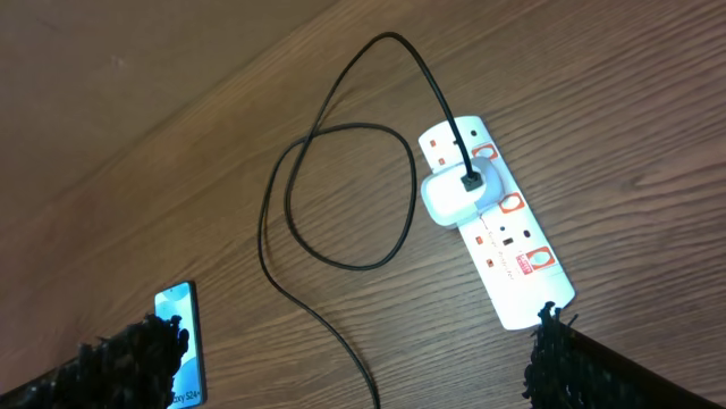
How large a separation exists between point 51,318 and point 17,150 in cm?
29.8

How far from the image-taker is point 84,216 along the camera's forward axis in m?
0.673

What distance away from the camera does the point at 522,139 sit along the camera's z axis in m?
0.366

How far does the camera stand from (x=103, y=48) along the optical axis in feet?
1.542

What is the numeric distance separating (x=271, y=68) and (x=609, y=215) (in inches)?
18.14

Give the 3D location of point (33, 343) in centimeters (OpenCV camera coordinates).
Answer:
(-59.2, 25.6, 66.2)

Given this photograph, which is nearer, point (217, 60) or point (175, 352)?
point (175, 352)

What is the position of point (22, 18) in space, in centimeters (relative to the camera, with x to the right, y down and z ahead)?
(-37.9, -20.6, 41.1)

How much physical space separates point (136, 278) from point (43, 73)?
311 mm

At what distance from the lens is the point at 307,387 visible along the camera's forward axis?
0.412 metres

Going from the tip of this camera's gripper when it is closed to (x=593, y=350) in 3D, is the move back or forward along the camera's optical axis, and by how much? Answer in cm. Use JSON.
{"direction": "back", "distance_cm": 2.1}

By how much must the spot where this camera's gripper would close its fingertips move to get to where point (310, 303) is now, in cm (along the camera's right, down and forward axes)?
(-5.8, 8.4, 33.7)

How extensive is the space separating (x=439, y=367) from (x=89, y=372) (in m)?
0.344

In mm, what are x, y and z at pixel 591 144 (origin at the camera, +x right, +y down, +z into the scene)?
(215, -53, 338)

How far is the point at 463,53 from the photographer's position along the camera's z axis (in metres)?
0.412

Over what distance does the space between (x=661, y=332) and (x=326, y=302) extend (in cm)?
31.0

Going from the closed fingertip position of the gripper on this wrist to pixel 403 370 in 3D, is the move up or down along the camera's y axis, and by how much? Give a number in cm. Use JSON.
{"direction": "down", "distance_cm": 13.5}

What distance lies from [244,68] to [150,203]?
0.875 ft

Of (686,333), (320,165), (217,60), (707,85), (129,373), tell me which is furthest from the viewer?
(217,60)

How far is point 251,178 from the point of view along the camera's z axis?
0.512m

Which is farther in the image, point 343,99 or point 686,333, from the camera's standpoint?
point 343,99

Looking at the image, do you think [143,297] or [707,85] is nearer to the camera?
[707,85]

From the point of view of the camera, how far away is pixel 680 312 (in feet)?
0.943

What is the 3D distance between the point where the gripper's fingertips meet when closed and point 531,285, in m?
0.265

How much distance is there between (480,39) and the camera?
1.335 ft

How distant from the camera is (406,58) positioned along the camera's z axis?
44.3cm

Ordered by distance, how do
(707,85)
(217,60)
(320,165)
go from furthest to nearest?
(217,60)
(320,165)
(707,85)
